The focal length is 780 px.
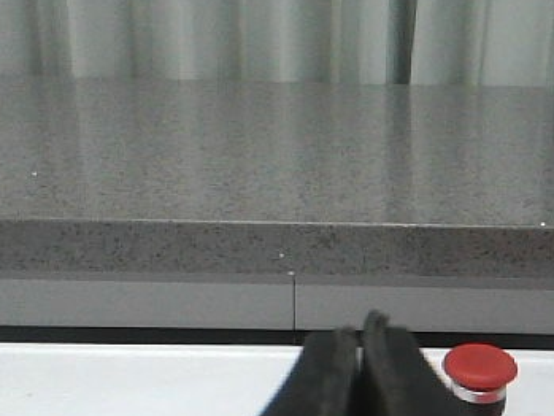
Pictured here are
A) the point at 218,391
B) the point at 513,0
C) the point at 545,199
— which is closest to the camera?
the point at 218,391

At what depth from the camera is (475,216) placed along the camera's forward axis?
0.553 m

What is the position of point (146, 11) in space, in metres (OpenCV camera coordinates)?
(-0.176, -0.268, 1.087)

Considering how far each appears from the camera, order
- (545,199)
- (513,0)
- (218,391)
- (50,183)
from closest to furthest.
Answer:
(218,391), (545,199), (50,183), (513,0)

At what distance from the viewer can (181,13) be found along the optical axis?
1047 mm

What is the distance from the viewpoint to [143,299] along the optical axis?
0.591 m

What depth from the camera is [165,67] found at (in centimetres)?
109.4

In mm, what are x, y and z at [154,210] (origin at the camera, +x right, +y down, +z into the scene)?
(-89, 2, 587)

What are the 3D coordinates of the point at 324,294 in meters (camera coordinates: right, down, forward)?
(0.035, 0.063, 0.564)

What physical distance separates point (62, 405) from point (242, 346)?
0.130 metres

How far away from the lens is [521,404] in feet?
1.626

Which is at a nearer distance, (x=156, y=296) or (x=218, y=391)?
(x=218, y=391)

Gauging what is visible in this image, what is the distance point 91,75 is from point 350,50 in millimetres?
357

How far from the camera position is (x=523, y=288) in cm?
55.2

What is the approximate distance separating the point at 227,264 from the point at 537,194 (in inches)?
9.69

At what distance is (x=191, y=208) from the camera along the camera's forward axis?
0.586 m

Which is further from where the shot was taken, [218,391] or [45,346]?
[45,346]

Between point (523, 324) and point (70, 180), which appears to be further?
point (70, 180)

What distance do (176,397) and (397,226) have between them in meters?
0.187

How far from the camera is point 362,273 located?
558mm

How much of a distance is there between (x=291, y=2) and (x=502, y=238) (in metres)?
0.576

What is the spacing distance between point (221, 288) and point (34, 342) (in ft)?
0.513

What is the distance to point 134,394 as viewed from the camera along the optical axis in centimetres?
52.8
